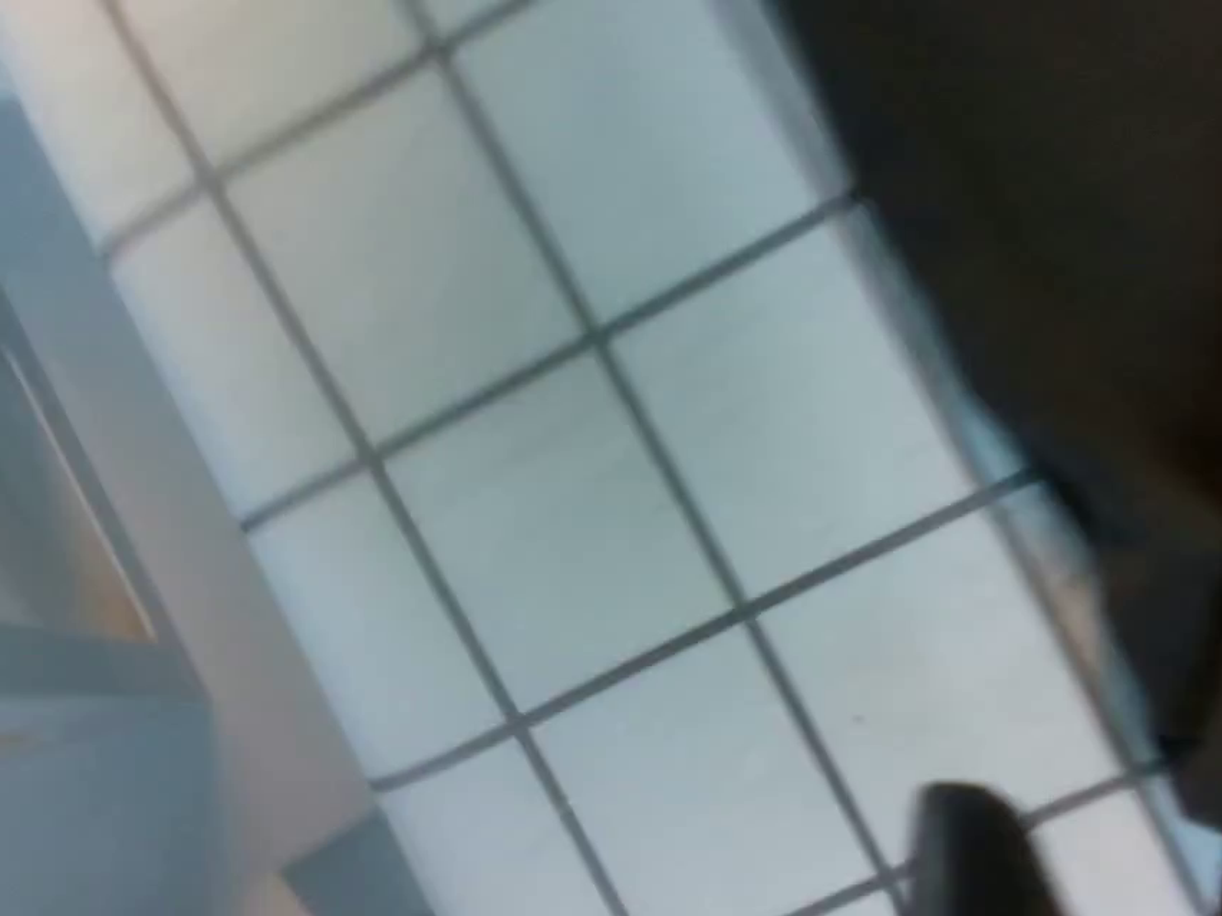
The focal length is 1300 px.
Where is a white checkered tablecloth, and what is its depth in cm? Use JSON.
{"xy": [589, 546], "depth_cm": 20.6}
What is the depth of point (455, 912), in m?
0.22
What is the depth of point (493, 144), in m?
0.20
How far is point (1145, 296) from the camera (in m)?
0.19
